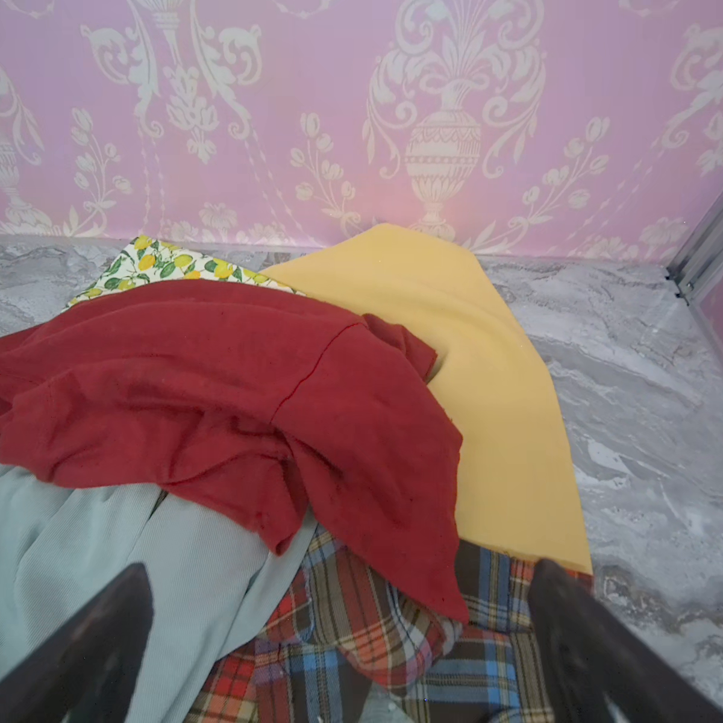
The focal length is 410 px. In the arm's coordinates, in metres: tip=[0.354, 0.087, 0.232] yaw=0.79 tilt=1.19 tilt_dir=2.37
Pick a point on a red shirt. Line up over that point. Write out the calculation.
Red shirt: at (251, 397)
Spot straight below the gripper: (343, 675)
Error right in the image: about -0.055 m
Error up in the image: about 0.126 m
Image right, in the arm's axes = (cos(yaw), sin(yaw)) = (cos(0.79), sin(0.79)) = (0.704, 0.710)
Image up, in the arm's axes = (-sin(yaw), cos(yaw)) = (-0.710, 0.704)
Move = error right * image right + error up * image up = -0.055 * (0.704, 0.710) + 0.126 * (-0.710, 0.704) = (-0.128, 0.050) m
New position = tip + move = (0.354, 0.087) + (-0.128, 0.050) = (0.226, 0.137) m
Length of the move = sqrt((-0.128)^2 + 0.050^2) = 0.137 m
Lined up to begin with (within 0.02 m)? 0.137 >= 0.02, so no
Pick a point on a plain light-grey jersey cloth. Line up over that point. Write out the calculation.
Plain light-grey jersey cloth: at (26, 546)
Spot straight below the gripper: (343, 675)
Error right in the image: about -0.186 m
Error up in the image: about 0.056 m
Image right, in the arm's axes = (cos(yaw), sin(yaw)) = (cos(0.79), sin(0.79)) = (0.704, 0.710)
Image up, in the arm's axes = (-sin(yaw), cos(yaw)) = (-0.710, 0.704)
Move = error right * image right + error up * image up = -0.186 * (0.704, 0.710) + 0.056 * (-0.710, 0.704) = (-0.171, -0.093) m
New position = tip + move = (0.354, 0.087) + (-0.171, -0.093) = (0.183, -0.006) m
Length of the move = sqrt((-0.171)^2 + (-0.093)^2) = 0.195 m
Lined up to begin with (within 0.02 m)? 0.195 >= 0.02, so no
